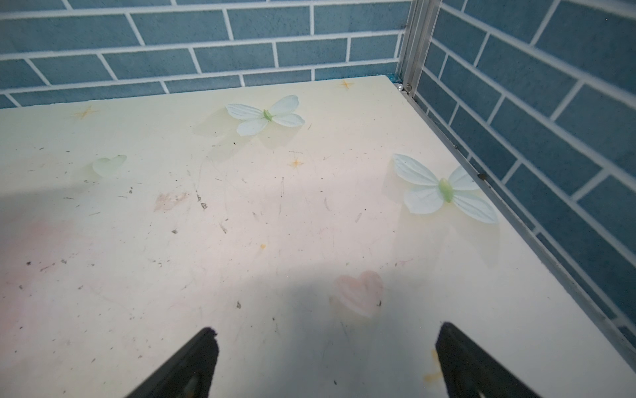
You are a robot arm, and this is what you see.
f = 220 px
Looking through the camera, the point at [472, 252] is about 19.1 cm away.
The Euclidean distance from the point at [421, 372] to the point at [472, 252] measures 10.3 cm.
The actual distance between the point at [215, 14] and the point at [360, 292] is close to 39.7 cm.
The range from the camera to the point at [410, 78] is 41.6 cm.
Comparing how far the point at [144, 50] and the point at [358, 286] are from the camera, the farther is the point at [144, 50].
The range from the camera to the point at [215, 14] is 32.1 cm.
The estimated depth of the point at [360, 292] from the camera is 16.9 cm.
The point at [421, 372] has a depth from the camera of 13.9 cm.
